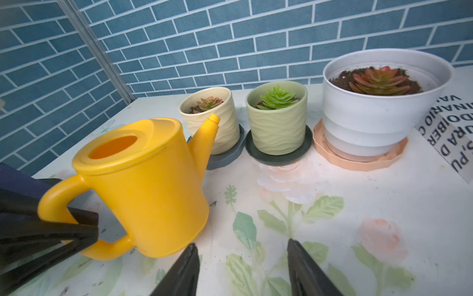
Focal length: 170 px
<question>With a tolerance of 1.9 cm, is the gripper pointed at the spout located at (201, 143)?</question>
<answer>No</answer>
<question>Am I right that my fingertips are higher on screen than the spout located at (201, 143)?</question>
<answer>No</answer>
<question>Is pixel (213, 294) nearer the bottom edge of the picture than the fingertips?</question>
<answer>Yes</answer>
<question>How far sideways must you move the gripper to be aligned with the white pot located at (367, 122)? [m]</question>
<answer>0.156 to the right</answer>
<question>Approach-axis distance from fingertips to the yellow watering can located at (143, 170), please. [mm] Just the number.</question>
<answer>54</answer>
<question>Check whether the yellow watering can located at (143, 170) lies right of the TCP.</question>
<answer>No</answer>
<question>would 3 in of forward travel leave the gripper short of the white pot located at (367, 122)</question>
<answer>Yes</answer>
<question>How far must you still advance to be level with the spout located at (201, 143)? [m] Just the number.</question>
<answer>0.126</answer>
